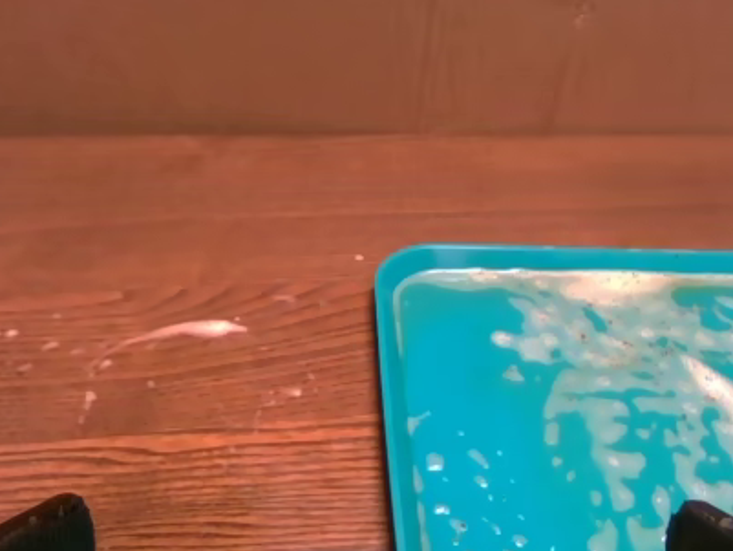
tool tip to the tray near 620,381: 11 inches.
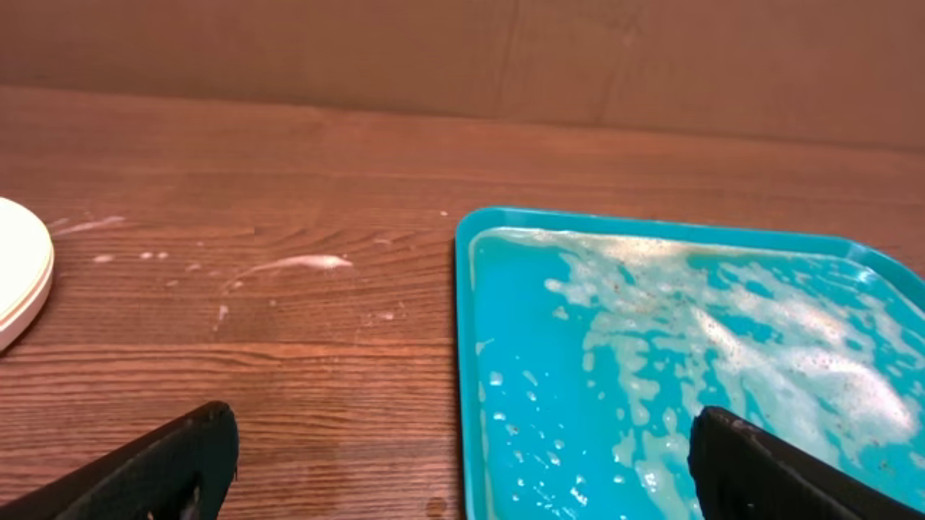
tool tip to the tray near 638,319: 11 inches.
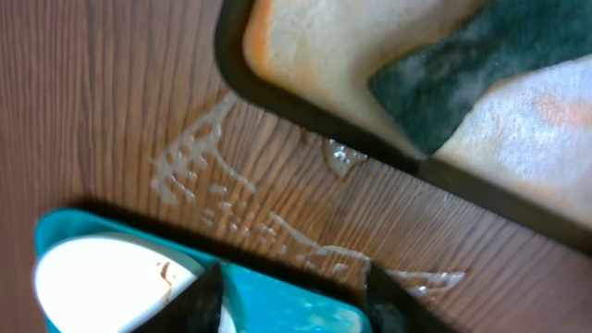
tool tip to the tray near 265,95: 4 inches.
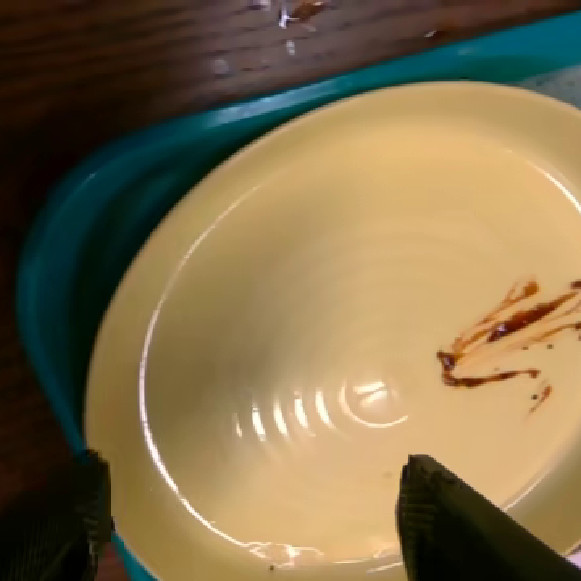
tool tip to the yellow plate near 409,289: 4 inches.
